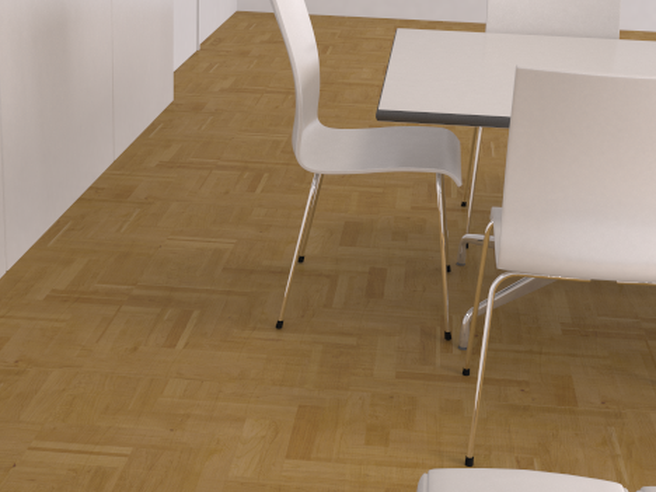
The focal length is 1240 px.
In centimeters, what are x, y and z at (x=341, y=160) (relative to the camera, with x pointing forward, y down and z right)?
(348, -24, 4)

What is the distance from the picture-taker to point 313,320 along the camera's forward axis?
3590 mm

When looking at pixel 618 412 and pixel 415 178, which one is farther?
pixel 415 178

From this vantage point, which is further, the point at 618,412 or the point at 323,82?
the point at 323,82

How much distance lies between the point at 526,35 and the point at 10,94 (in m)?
1.66

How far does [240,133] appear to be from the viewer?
558 cm

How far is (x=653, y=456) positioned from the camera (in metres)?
2.90

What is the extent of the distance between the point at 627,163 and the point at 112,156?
2.92 metres

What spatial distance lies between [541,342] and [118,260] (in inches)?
54.6

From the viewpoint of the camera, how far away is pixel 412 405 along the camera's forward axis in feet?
10.2

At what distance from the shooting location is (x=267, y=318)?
3.59 m

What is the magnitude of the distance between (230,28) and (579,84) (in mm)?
5972

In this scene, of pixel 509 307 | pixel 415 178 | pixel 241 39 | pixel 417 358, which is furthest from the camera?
pixel 241 39

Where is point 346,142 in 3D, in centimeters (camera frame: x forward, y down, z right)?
(367, -31, 6)

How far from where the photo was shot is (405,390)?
3180mm

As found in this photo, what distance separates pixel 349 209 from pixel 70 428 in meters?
1.87

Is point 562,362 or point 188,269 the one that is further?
point 188,269

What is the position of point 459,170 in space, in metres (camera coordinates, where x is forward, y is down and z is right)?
(3.47, -0.21, 0.37)

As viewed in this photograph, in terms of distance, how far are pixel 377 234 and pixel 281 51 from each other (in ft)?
11.2

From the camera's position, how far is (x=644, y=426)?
3036 millimetres

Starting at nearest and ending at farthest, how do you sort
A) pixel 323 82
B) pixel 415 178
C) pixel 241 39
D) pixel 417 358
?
pixel 417 358, pixel 415 178, pixel 323 82, pixel 241 39

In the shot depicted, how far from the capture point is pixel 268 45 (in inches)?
302

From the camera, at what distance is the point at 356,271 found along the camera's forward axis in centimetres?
398
